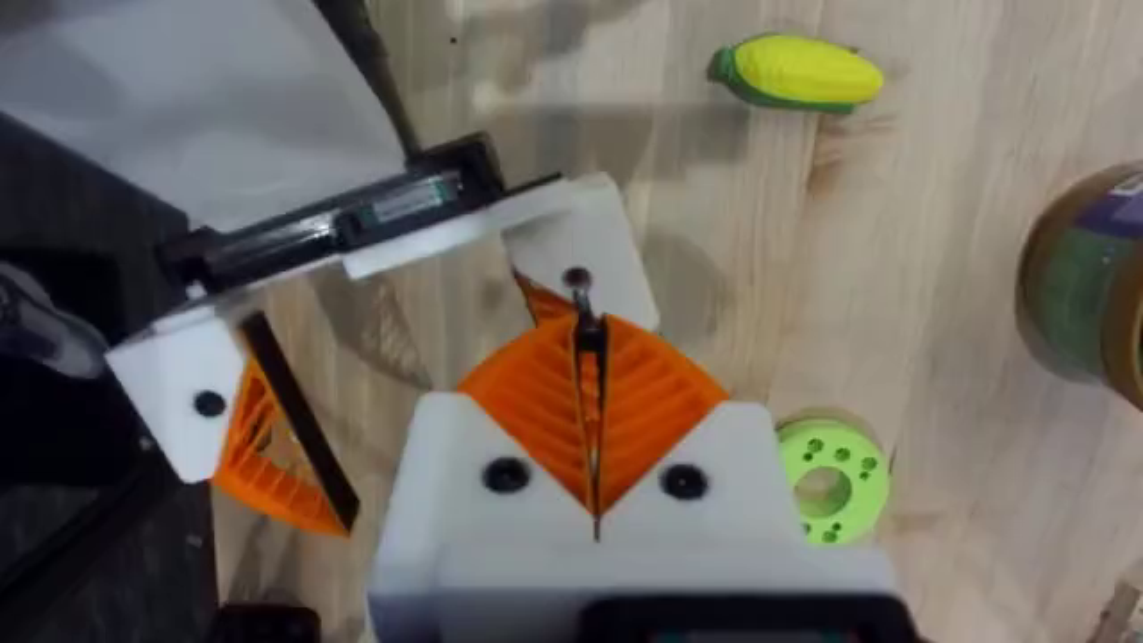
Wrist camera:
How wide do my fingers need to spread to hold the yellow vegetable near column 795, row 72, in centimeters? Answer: Around 3.5 cm, I'd say.
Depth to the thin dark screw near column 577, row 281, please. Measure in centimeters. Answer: 21.5 cm or so.
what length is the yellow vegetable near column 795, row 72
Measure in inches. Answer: Probably 3.5 in.
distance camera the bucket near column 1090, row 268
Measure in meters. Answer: About 0.341 m.
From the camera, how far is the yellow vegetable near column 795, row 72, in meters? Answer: 0.336 m, roughly.
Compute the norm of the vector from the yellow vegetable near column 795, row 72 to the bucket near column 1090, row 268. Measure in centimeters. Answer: Estimated: 18.6 cm.
